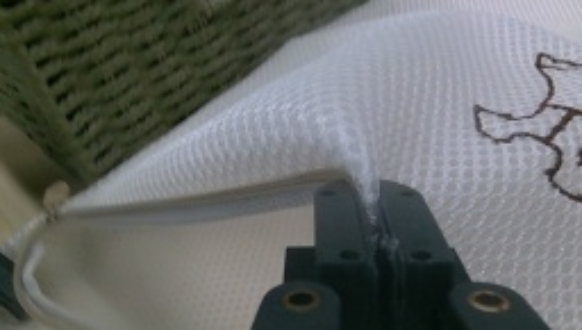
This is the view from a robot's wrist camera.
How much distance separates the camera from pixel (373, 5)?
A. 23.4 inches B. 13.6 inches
B. 13.6 inches
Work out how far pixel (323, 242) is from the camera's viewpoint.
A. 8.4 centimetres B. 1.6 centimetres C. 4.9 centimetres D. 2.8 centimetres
A. 8.4 centimetres
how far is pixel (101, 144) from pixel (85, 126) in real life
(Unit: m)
0.013 metres
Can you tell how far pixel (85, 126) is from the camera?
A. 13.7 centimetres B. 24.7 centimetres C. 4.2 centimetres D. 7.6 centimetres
B. 24.7 centimetres
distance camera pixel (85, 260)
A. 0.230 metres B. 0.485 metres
A. 0.230 metres
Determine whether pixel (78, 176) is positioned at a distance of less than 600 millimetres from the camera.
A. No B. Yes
B. Yes
